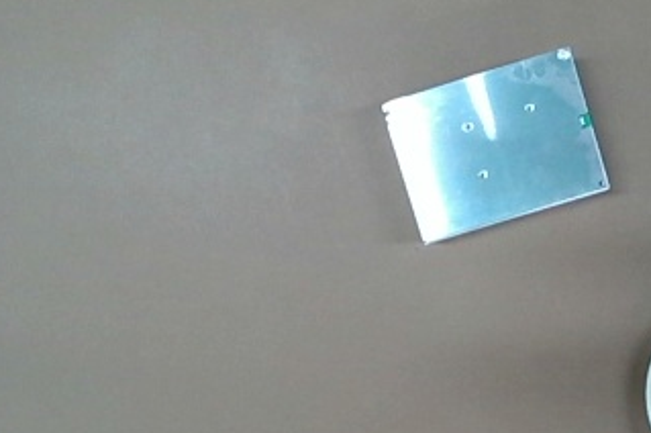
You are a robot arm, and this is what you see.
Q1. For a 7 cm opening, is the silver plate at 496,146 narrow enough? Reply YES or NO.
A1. NO.

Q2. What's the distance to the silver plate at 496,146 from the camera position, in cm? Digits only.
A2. 52.6

